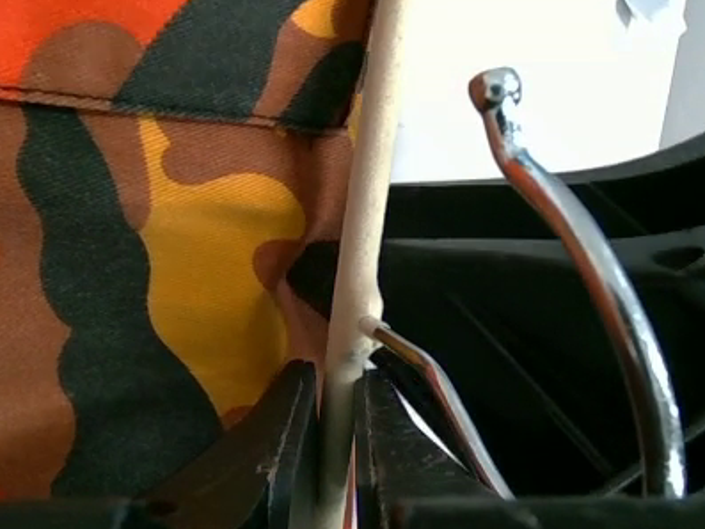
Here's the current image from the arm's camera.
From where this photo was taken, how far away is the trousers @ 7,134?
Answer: 109 millimetres
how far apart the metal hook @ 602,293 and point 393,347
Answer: 43 millimetres
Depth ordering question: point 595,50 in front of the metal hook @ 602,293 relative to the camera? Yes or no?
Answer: no
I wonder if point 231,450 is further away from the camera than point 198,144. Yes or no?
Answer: no
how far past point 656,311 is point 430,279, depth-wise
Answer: 20 millimetres
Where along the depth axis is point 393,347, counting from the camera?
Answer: 139 millimetres
